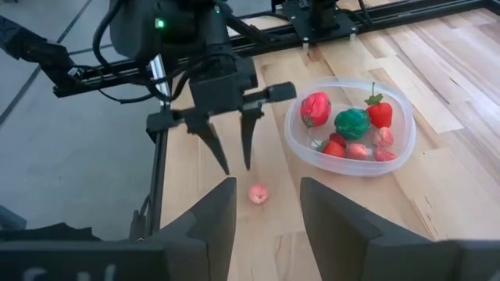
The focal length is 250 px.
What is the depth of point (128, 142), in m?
1.688
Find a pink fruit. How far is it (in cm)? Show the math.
Location: (258, 192)
Edge pixels: (251, 187), (265, 201)
Apparent size = sqrt((265 - 251)^2 + (201 - 187)^2) = 20 px
Actual size ≈ 2.7 cm
Distance = focal length * actual size / apparent size = 250 * 2.7 / 20 = 33.8 cm
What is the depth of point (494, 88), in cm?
41.6
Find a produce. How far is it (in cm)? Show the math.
Location: (316, 104)
Edge pixels: (315, 92), (315, 126)
Apparent size = 126 - 92 = 34 px
Actual size ≈ 5.3 cm
Distance = focal length * actual size / apparent size = 250 * 5.3 / 34 = 39.0 cm
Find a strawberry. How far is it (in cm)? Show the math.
Location: (379, 109)
Edge pixels: (372, 91), (386, 126)
Apparent size = sqrt((386 - 372)^2 + (126 - 91)^2) = 38 px
Actual size ≈ 5.9 cm
Distance = focal length * actual size / apparent size = 250 * 5.9 / 38 = 38.8 cm
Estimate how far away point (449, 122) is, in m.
0.387
